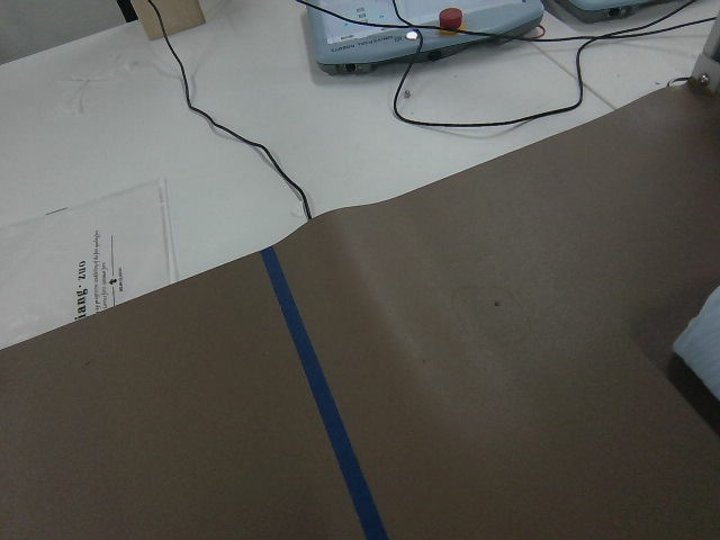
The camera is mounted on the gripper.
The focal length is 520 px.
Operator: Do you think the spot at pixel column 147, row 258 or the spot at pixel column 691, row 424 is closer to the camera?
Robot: The spot at pixel column 691, row 424.
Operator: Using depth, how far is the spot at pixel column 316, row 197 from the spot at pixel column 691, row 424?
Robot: About 0.395 m.
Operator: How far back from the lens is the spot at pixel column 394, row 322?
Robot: About 0.328 m.
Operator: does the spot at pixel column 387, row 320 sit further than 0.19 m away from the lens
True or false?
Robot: True.
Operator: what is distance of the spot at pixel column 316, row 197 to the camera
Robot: About 0.558 m.
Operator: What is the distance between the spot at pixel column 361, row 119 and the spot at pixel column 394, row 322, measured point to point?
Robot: About 0.368 m.
